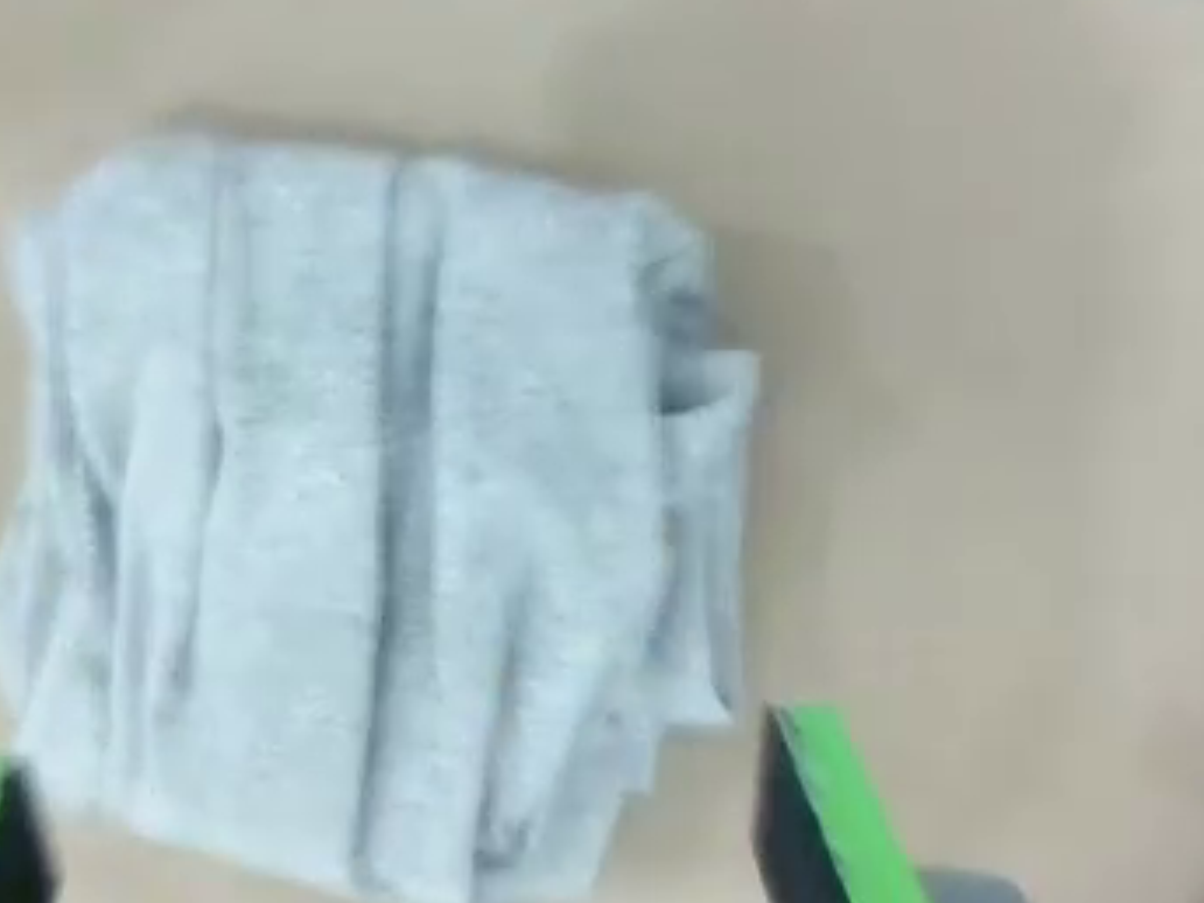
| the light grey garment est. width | 7 inches |
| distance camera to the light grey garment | 10 inches |
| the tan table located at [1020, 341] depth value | 11 inches |
